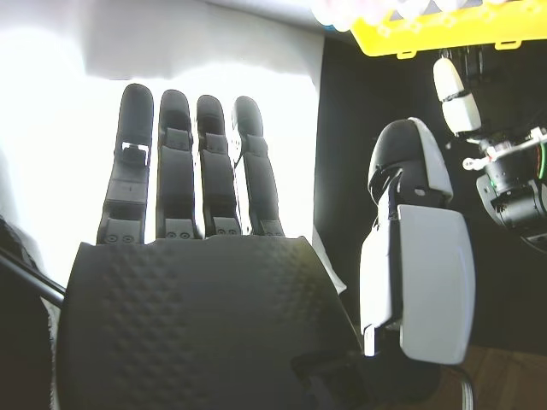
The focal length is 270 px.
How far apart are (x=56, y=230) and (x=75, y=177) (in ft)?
0.260

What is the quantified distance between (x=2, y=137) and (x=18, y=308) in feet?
0.855

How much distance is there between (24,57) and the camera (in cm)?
31.1

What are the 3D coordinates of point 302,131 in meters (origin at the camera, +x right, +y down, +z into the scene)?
(0.058, -0.178, 0.589)

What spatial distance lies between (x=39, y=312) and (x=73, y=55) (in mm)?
398

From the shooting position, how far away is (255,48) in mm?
489

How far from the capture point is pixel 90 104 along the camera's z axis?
0.363m

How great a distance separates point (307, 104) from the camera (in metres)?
0.583

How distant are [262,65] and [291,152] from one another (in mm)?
178

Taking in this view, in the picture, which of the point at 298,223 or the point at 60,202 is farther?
the point at 298,223

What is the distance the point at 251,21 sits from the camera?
1.557ft

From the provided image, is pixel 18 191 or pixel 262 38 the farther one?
pixel 262 38

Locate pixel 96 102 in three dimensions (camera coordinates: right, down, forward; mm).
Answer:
(-251, -154, 366)

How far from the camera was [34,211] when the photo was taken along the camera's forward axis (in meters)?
0.351

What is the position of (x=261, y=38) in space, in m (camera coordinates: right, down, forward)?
(-0.028, -0.322, 0.492)

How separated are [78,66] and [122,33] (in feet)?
0.252

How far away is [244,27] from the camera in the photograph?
47.0 centimetres

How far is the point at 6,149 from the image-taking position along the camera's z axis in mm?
321

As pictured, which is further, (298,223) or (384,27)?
(298,223)

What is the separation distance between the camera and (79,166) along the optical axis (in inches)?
14.55

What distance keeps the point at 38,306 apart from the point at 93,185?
0.751 ft
